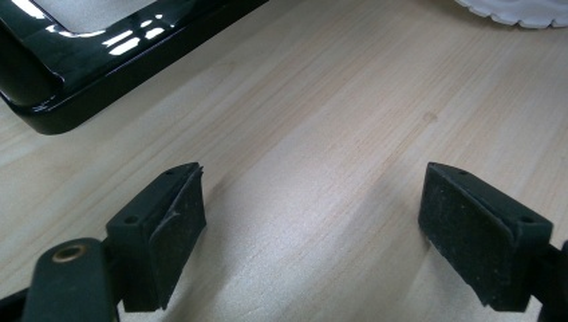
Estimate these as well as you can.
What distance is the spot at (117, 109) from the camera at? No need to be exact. About 13 cm.
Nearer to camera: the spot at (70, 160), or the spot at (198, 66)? The spot at (70, 160).
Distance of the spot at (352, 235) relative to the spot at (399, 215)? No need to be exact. I'd say 2 cm.
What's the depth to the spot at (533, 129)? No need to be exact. About 12 cm.
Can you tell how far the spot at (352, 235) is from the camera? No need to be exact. About 10 cm from the camera.
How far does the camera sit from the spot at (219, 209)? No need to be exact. 11 cm or so.
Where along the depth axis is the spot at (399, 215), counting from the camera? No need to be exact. Depth: 10 cm.
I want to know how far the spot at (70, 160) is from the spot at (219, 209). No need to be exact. roughly 6 cm
